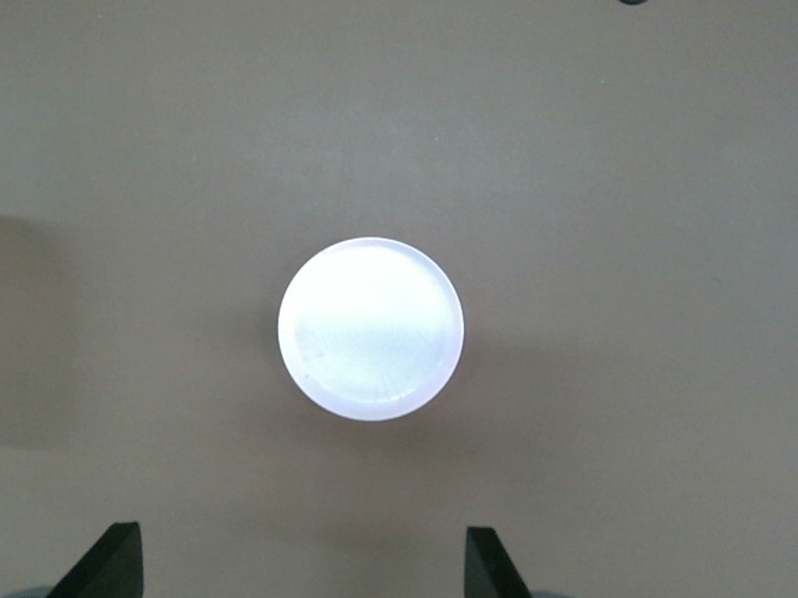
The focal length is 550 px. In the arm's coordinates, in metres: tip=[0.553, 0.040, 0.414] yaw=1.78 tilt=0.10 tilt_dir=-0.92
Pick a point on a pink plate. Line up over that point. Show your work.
Pink plate: pixel (371, 327)
Spot straight below the gripper: (365, 335)
Error right in the image ≈ 0.007 m
Error up in the image ≈ 0.008 m
Image right, in the arm's axes = (cos(yaw), sin(yaw)) = (cos(1.78), sin(1.78)) = (-0.208, 0.978)
Image up, in the arm's axes = (-sin(yaw), cos(yaw)) = (-0.978, -0.208)
Move = error right × image right + error up × image up = 0.007 × (-0.208, 0.978) + 0.008 × (-0.978, -0.208) = (-0.009, 0.005) m
New position = tip + move = (0.553, 0.040) + (-0.009, 0.005) = (0.544, 0.045) m
Length of the move = √((-0.009)² + 0.005²) = 0.010 m
Already lined up (within 0.02 m)? 0.010 < 0.02, so yes
